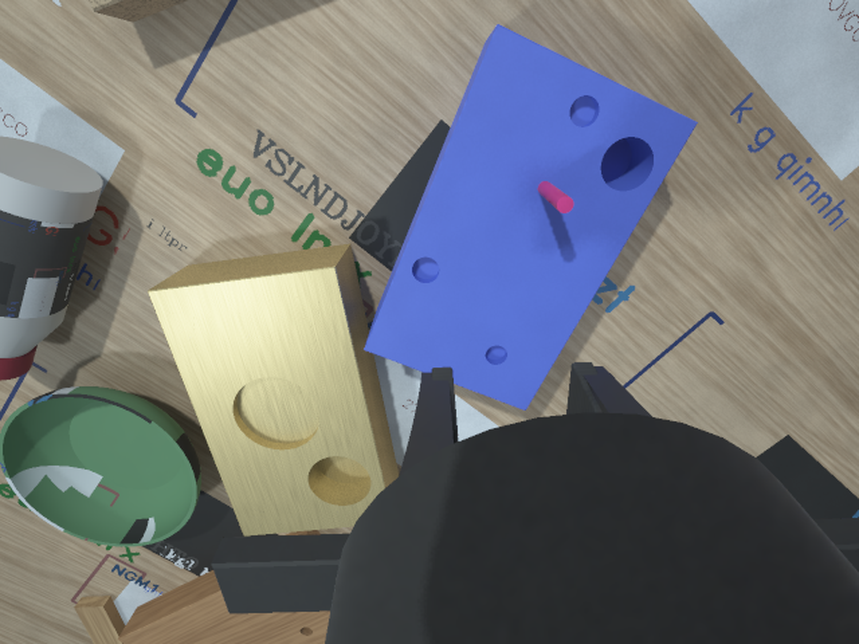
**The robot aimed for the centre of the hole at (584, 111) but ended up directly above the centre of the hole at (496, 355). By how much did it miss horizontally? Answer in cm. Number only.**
9.8

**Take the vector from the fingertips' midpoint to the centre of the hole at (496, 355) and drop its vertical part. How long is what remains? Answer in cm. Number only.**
2.8

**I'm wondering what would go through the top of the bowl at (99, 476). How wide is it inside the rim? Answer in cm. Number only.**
10.1

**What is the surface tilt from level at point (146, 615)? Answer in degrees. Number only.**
90

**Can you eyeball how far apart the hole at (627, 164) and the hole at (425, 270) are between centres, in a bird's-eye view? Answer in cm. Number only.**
8.3

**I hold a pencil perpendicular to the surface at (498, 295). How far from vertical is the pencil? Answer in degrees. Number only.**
0

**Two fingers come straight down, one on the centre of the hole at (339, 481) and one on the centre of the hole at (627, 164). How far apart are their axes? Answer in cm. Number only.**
19.7

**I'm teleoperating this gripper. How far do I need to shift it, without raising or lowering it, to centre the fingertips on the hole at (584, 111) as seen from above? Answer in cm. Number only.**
7.4

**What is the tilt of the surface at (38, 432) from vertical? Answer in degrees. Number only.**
42

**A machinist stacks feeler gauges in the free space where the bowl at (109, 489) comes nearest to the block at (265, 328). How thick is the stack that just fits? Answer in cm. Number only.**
1.9

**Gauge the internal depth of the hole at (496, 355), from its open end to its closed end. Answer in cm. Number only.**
0.5

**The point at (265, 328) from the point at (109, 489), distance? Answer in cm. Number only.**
17.9

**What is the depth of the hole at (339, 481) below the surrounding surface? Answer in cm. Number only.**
1.7

